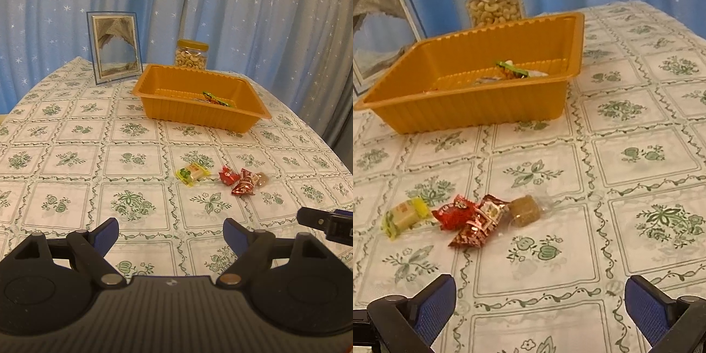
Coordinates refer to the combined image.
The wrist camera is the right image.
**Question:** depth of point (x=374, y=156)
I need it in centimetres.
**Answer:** Approximately 41.3 cm.

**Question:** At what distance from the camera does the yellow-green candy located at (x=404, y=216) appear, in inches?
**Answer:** 11.5 in, roughly.

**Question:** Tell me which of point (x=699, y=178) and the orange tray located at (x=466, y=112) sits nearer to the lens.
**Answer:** Looks like point (x=699, y=178).

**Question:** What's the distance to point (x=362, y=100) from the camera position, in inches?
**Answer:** 15.7 in, roughly.

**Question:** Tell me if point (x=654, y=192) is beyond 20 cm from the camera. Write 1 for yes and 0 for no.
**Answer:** 1

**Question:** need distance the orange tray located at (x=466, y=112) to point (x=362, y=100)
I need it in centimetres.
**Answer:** roughly 14.0 cm

